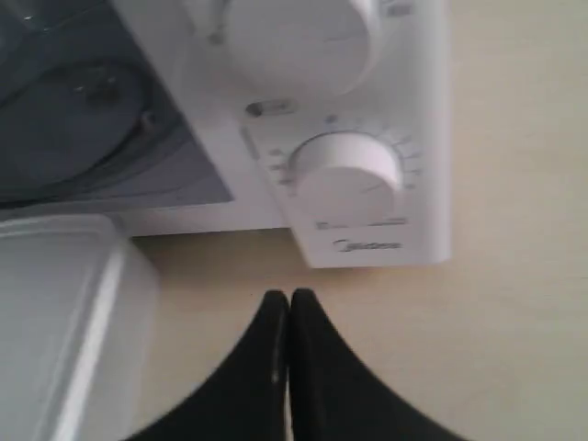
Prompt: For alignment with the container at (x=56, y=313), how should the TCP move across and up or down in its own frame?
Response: 0.13 meters to the left / 0.08 meters down.

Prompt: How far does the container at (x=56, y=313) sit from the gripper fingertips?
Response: Approx. 0.20 meters.

